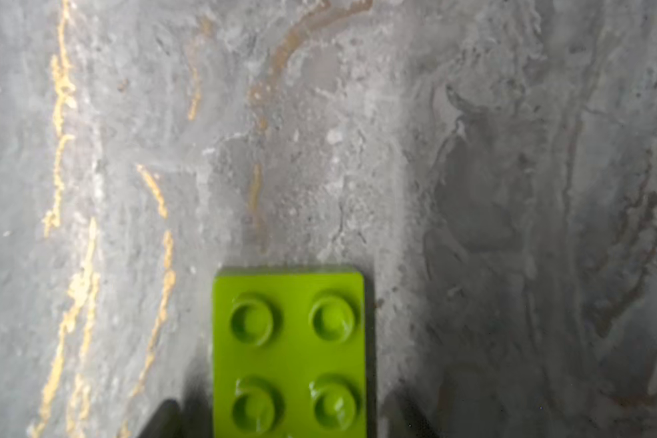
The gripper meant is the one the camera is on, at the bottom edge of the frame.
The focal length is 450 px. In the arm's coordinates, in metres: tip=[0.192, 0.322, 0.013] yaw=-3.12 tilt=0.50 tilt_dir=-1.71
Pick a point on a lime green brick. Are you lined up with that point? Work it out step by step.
Lime green brick: at (289, 323)
Spot straight below the gripper: (292, 427)
Error right in the image ≈ -0.002 m
Error up in the image ≈ 0.021 m
Image right, in the arm's axes = (cos(yaw), sin(yaw)) = (cos(-3.12), sin(-3.12)) = (-1.000, -0.022)
Image up, in the arm's axes = (-sin(yaw), cos(yaw)) = (0.022, -1.000)
Move = error right · image right + error up · image up = -0.002 · (-1.000, -0.022) + 0.021 · (0.022, -1.000) = (0.002, -0.021) m
New position = tip + move = (0.192, 0.322) + (0.002, -0.021) = (0.194, 0.301) m
Length of the move = √(0.002² + (-0.021)²) = 0.021 m
Lined up (within 0.02 m)? 0.021 ≥ 0.02, so no
